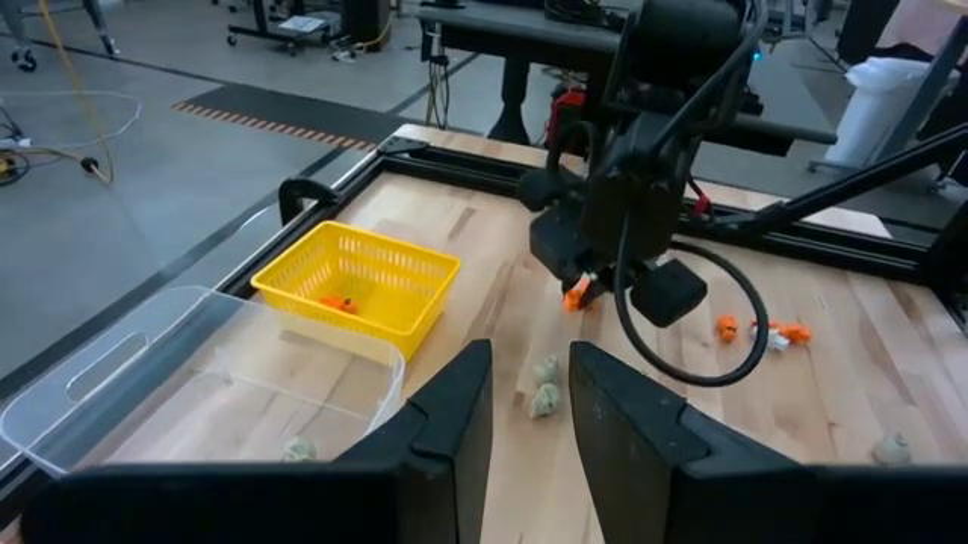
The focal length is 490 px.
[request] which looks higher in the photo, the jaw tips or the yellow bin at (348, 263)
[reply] the yellow bin at (348, 263)
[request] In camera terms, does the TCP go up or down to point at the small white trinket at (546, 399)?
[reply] down
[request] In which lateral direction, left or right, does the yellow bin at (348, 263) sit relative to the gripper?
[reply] left
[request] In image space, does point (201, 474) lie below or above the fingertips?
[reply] below
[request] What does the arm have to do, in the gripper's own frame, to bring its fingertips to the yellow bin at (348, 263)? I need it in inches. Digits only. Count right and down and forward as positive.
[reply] -6.1, 4.1, 15.0
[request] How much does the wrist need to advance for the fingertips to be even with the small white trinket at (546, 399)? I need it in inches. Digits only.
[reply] 9.3
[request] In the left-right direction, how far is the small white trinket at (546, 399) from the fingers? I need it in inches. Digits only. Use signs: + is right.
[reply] 1.4
